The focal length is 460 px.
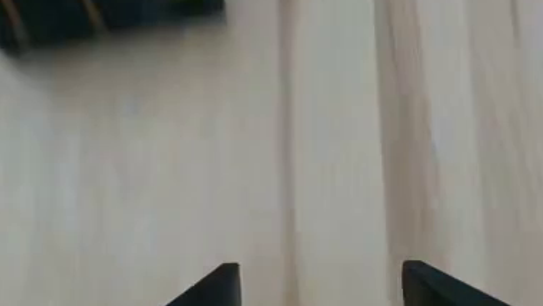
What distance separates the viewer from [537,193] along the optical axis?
21.6 cm

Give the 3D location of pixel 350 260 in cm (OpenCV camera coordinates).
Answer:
(3.6, 4.9, 20.7)

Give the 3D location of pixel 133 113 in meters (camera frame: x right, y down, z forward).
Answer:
(-0.065, -0.018, 0.220)

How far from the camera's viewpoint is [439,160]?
0.219 meters

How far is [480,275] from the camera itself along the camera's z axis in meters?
0.207

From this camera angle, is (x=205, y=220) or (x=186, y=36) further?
(x=186, y=36)

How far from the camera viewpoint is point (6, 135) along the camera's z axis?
0.216m

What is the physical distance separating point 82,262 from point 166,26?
11.7 centimetres

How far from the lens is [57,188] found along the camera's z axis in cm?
21.1

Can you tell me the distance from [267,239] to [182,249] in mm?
39

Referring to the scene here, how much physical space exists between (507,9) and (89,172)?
21.9cm

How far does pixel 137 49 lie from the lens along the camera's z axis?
0.745 ft

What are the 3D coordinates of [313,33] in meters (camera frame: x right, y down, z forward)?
(0.021, -0.058, 0.232)

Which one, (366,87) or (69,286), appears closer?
(69,286)

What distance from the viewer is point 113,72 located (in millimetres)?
224

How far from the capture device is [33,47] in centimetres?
21.8

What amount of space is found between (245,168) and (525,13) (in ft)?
0.528

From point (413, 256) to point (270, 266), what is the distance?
0.215 feet

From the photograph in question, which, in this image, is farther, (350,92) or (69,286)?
(350,92)

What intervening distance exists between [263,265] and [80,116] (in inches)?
4.32

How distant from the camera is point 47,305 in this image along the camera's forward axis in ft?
0.652
